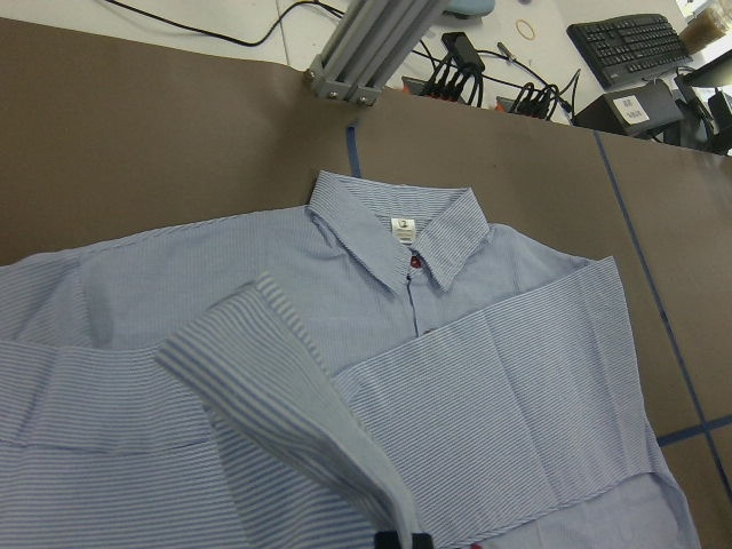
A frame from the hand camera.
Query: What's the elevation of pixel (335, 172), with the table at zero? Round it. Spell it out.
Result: Zero centimetres
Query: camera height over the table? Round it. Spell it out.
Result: Thirty-six centimetres
